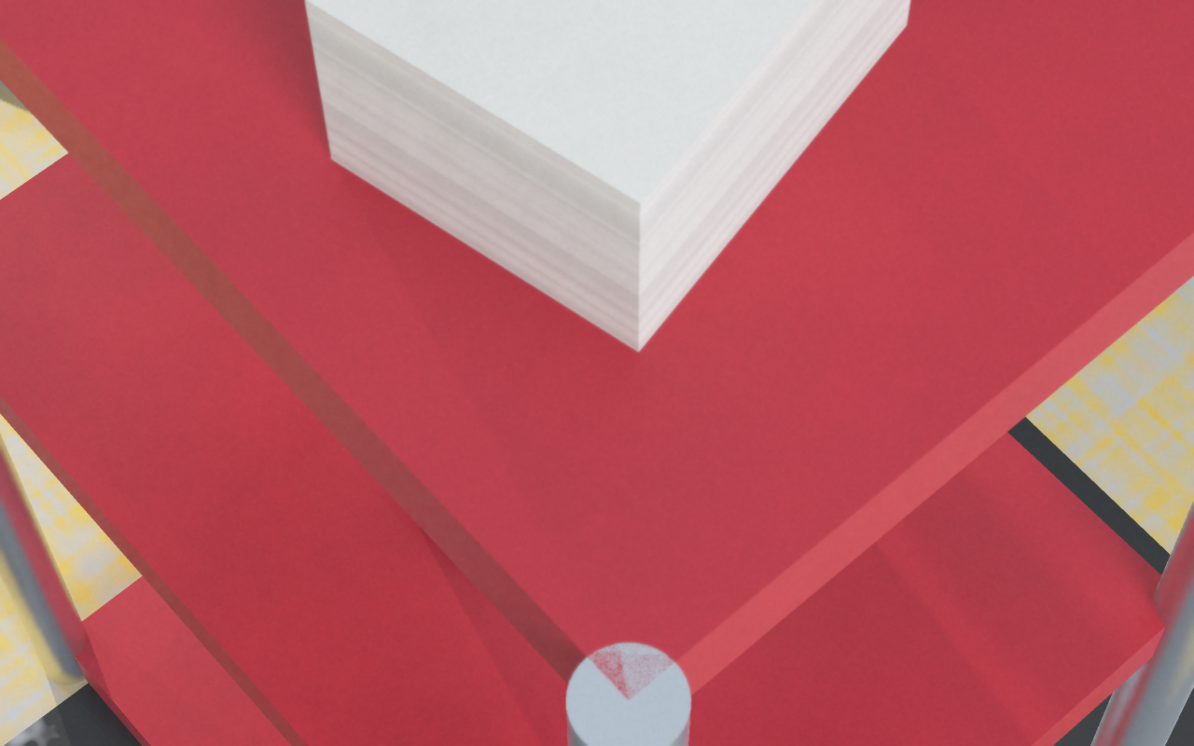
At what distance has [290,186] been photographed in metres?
0.36

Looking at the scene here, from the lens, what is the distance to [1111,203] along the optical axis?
14.07 inches

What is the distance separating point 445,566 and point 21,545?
0.592ft

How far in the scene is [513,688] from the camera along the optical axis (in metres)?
0.54

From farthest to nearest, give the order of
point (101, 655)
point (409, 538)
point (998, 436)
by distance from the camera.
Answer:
1. point (101, 655)
2. point (409, 538)
3. point (998, 436)

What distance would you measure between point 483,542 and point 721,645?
0.104 feet

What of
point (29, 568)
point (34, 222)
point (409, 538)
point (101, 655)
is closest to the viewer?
point (409, 538)

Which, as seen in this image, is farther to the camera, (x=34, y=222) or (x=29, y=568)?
(x=29, y=568)

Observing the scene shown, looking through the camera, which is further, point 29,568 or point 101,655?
point 101,655

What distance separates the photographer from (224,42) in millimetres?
371

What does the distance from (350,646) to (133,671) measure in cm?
22.6

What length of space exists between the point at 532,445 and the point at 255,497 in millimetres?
225

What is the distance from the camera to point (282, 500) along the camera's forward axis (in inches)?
21.93

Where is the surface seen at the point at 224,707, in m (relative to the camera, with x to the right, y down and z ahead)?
(-0.101, 0.091, 0.747)

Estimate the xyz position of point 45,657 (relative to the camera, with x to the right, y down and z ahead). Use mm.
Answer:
(-151, 78, 751)

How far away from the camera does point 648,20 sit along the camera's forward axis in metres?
0.33

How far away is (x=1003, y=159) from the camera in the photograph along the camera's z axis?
14.21 inches

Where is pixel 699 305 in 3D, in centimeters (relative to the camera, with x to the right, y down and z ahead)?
(1.3, -0.9, 35.1)

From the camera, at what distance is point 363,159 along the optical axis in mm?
355

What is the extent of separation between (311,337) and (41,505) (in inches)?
18.29

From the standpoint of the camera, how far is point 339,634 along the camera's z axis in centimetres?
54.3

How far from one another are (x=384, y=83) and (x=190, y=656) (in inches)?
17.43
